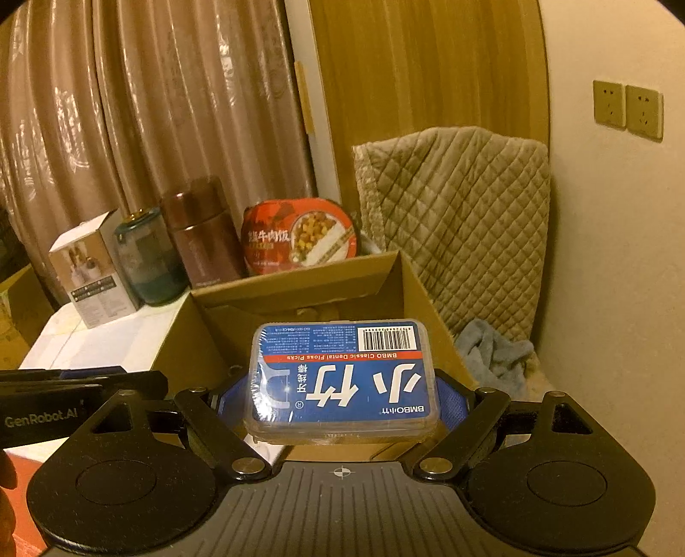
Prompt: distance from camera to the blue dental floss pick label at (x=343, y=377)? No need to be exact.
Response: Close to 5 inches.

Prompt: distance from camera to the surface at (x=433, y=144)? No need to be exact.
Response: Close to 20 inches.

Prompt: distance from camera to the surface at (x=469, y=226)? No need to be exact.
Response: Close to 23 inches.

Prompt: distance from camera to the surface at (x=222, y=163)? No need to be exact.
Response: Close to 49 inches.

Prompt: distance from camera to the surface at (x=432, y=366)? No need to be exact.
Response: Close to 5 inches.

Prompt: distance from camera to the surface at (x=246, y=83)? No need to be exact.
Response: Close to 42 inches.

